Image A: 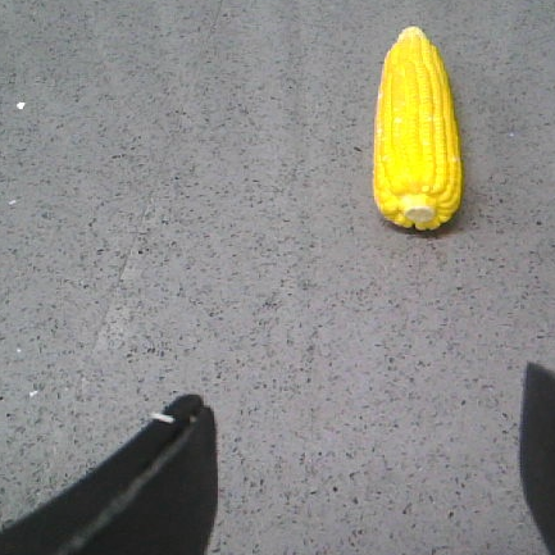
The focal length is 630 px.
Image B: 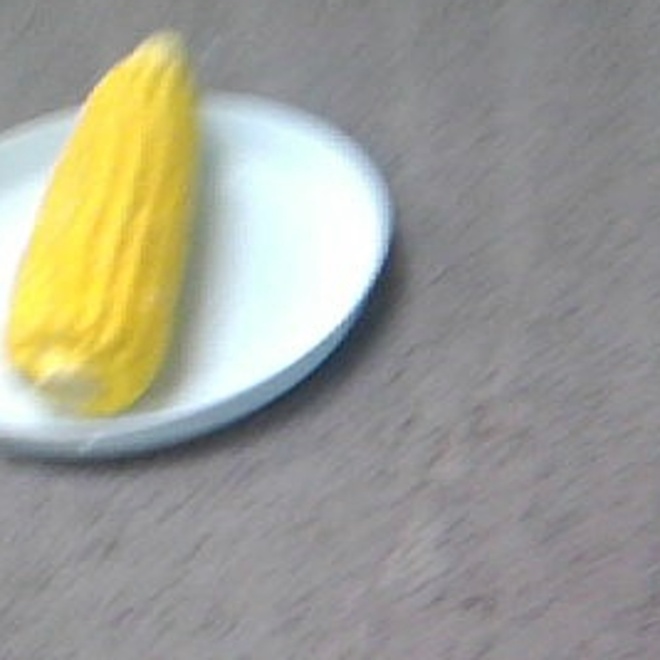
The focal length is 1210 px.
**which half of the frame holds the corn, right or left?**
left

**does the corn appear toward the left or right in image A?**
right

